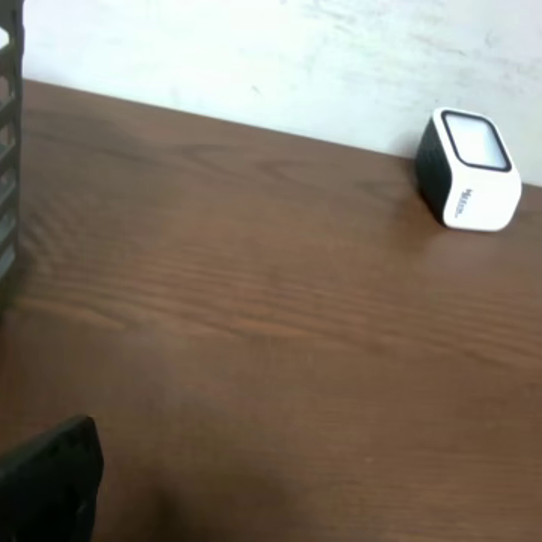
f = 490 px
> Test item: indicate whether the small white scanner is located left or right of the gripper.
right
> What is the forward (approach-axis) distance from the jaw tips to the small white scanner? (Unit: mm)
about 404 mm
